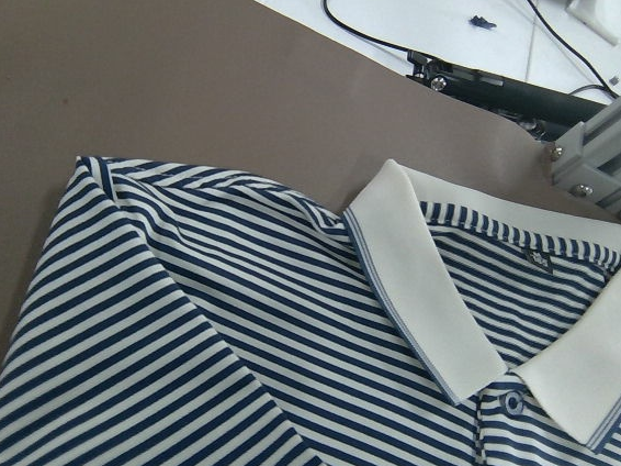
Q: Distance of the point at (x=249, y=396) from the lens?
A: 18.5cm
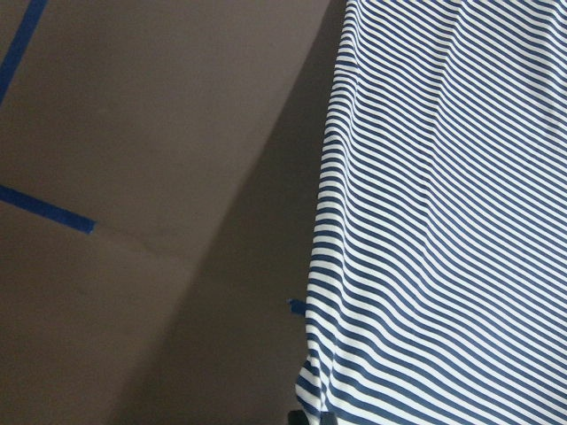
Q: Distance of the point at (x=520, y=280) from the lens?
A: 30.0cm
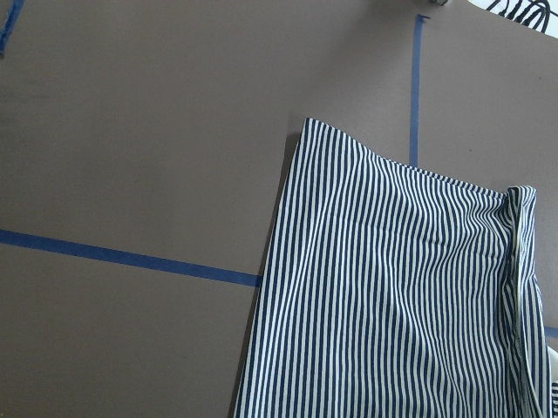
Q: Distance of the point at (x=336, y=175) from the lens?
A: 38.9cm
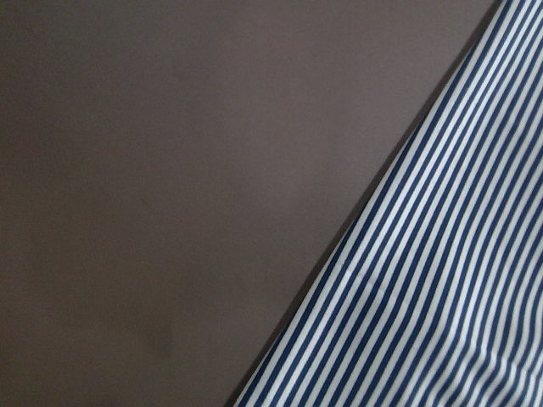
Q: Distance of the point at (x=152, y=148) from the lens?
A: 19.5cm
